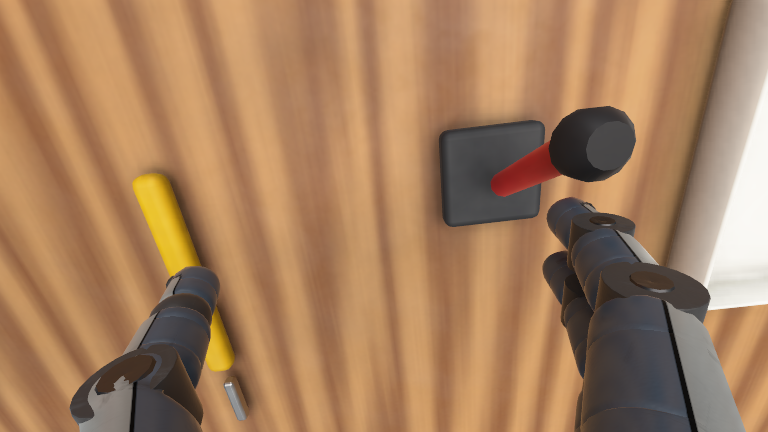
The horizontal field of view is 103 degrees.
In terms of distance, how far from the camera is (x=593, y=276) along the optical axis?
0.076 m

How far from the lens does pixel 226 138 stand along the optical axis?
0.218 metres

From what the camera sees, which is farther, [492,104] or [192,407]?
[492,104]

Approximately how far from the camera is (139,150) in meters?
0.219

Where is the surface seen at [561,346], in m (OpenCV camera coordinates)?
(0.168, 0.123, 0.292)

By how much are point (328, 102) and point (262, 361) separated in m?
0.241

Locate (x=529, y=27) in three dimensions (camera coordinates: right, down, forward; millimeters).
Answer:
(93, -120, 197)

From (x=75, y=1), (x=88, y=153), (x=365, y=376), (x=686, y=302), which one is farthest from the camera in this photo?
(x=365, y=376)

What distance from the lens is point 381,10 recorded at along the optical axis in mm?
192

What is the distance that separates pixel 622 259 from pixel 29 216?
1.194ft

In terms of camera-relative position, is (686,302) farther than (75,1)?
No

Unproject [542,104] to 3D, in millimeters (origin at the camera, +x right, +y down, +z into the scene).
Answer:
(110, -77, 214)

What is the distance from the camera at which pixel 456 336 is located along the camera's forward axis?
0.285 meters

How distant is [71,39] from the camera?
7.64 inches

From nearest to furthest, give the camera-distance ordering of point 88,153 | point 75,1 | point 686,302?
point 686,302, point 75,1, point 88,153

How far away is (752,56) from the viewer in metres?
0.184

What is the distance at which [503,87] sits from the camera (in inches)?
8.25

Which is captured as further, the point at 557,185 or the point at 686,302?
the point at 557,185

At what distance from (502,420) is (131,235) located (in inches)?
15.34

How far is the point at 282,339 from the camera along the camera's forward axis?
282mm

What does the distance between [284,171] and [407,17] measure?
0.430 ft

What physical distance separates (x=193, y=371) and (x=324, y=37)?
193 mm

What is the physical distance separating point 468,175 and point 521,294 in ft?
0.421
